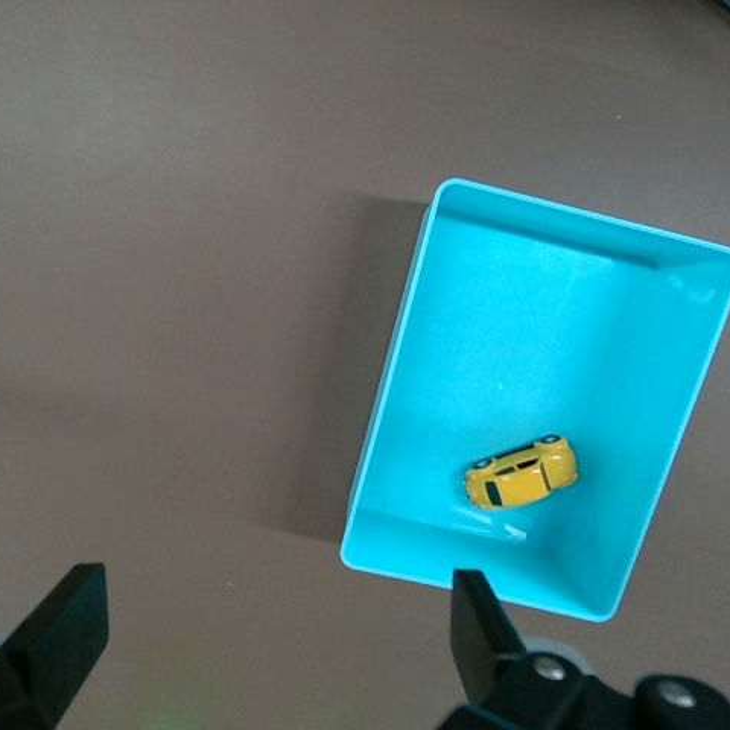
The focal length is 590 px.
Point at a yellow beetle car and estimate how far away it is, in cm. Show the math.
Pixel: (523, 475)
Edge pixels: (469, 494), (574, 456)
Size in pixels = sqrt((574 - 469)^2 + (494 - 456)^2) = 112 px
Actual size: about 10.3 cm
Distance from the camera = focal length * actual size / size in pixels = 590 * 10.3 / 112 = 54.3 cm
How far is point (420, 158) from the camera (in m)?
0.532
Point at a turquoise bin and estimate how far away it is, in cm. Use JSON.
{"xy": [551, 318], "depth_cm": 55.7}
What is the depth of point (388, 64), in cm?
51.8
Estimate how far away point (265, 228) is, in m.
0.544
